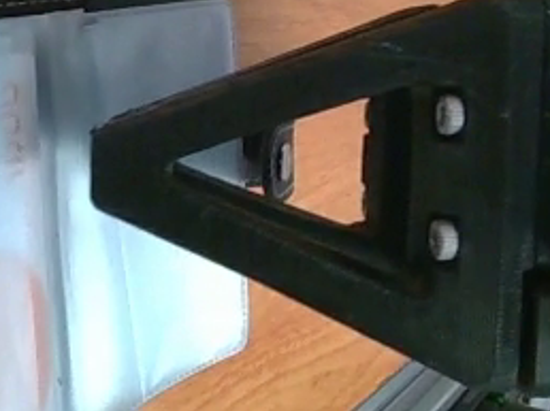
For this image, determine the depth of the spot at column 207, row 103. Answer in cm. Answer in a sentence.
The spot at column 207, row 103 has a depth from the camera of 14.5 centimeters.
how much deeper in the frame is the spot at column 271, row 175 than the spot at column 510, row 194
Answer in cm. Answer in a sentence.
The distance from the camera to the spot at column 271, row 175 exceeds that to the spot at column 510, row 194 by 6.9 centimeters.
The spot at column 239, row 401 is it farther from camera than the spot at column 508, row 220?
yes
what depth is the spot at column 514, row 130 at
Answer in cm. Answer in a sentence.
From the viewpoint of this photo, the spot at column 514, row 130 is 13.2 centimeters away.
From where this photo was taken, how far away is the spot at column 438, row 267? Answer in cm. Answer in a sentence.
Relative to the camera, the spot at column 438, row 267 sits at a depth of 14.2 centimeters.
need distance the spot at column 514, row 130 to the spot at column 207, row 103
Answer in cm. Answer in a sentence.
From the spot at column 514, row 130 to the spot at column 207, row 103 it is 5.1 centimeters.
